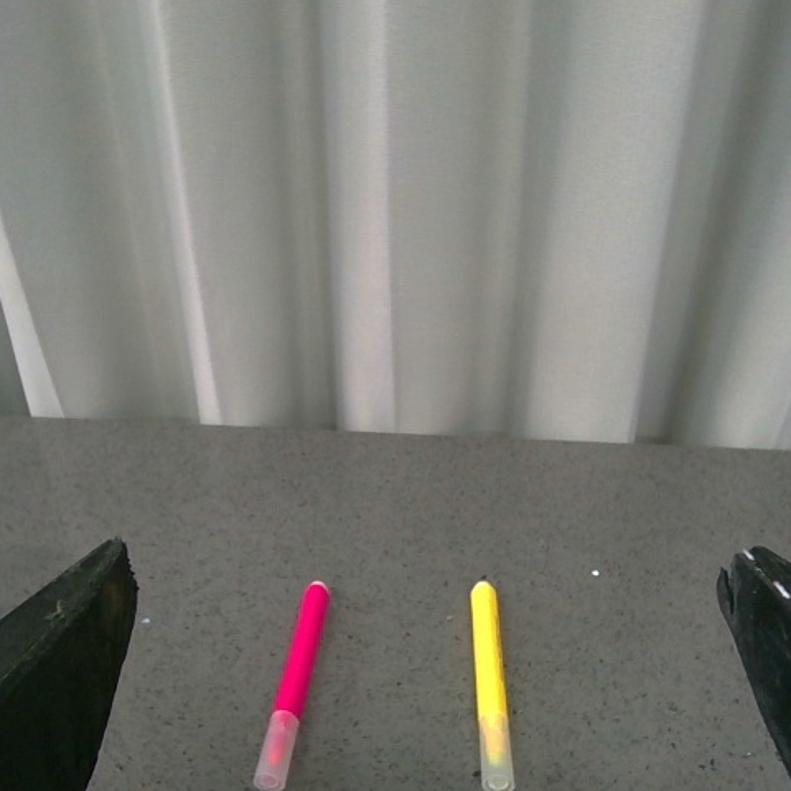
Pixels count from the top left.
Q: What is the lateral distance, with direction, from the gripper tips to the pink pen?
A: The horizontal offset in the image from the tool tip to the pink pen is 4.6 cm left.
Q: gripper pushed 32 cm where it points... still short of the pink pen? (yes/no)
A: no
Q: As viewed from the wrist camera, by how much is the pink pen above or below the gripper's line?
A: In the wrist view, the vertical jog that puts the tool tip in line with the pink pen is 26.6 cm down.
